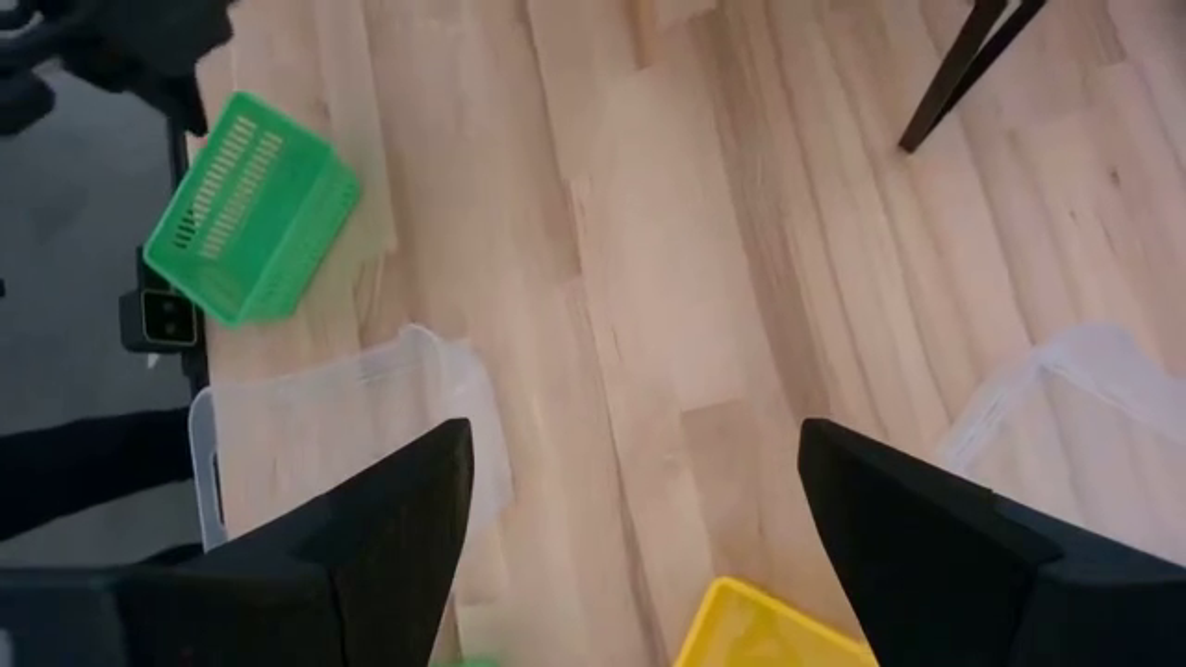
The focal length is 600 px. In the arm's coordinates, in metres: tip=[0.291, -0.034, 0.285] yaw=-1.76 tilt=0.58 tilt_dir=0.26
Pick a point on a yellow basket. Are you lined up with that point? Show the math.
Yellow basket: pixel (751, 632)
Spot straight below the gripper: (729, 435)
Error right in the image ≈ 0.009 m
Error up in the image ≈ -0.120 m
Image right, in the arm's axes = (cos(yaw), sin(yaw)) = (cos(-1.76), sin(-1.76)) = (-0.188, -0.982)
Image up, in the arm's axes = (-sin(yaw), cos(yaw)) = (0.982, -0.188)
Move = error right * image right + error up * image up = 0.009 * (-0.188, -0.982) + (-0.120) * (0.982, -0.188) = (-0.120, 0.014) m
Goal = tip + move = (0.291, -0.034) + (-0.120, 0.014) = (0.171, -0.020) m
Distance to move = sqrt((-0.120)^2 + 0.014^2) = 0.121 m
Lined up (within 0.02 m)? 0.121 >= 0.02, so no
